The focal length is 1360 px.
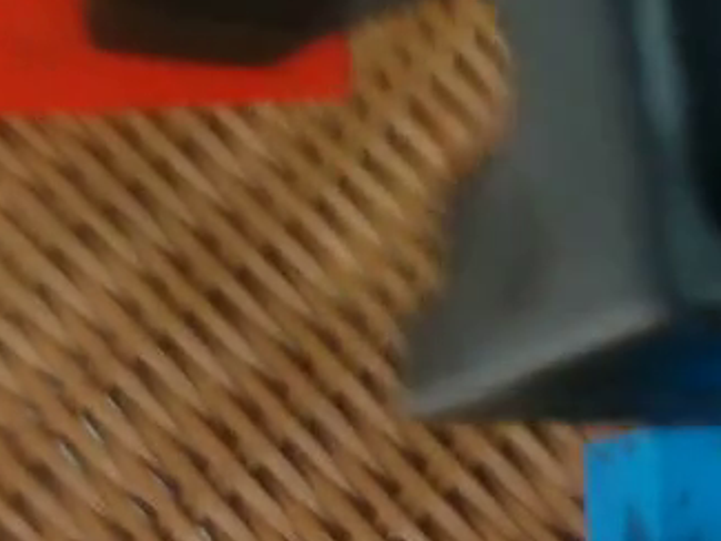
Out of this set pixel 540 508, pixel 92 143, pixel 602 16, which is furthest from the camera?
pixel 92 143

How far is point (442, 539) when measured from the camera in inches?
8.01

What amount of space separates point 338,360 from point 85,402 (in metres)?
0.040

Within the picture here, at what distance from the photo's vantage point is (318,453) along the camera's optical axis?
20.8 cm

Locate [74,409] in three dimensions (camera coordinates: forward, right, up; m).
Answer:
(0.215, -0.045, -0.022)

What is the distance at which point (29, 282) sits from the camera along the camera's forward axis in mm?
220

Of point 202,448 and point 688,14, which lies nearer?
point 688,14

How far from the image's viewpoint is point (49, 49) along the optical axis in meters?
0.131

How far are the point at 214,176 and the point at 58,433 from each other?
4.7 cm

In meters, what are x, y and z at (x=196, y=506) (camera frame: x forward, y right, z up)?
(0.209, -0.025, -0.036)

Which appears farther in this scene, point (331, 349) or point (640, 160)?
point (331, 349)

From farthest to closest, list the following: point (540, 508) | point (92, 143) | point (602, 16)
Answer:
point (92, 143), point (540, 508), point (602, 16)

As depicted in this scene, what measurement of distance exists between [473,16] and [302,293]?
5.2cm

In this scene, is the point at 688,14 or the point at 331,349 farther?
the point at 331,349

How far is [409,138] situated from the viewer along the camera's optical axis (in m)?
0.215

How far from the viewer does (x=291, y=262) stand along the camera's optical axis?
21.4 cm

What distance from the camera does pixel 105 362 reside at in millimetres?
215

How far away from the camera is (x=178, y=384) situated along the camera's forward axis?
21.3 centimetres

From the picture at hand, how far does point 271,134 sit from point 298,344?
1.36 inches

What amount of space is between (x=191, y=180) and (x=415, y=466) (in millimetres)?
58

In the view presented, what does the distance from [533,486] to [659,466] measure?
102 millimetres

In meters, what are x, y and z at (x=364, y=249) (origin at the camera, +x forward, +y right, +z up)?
(0.213, 0.001, 0.003)

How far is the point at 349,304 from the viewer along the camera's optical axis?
212mm
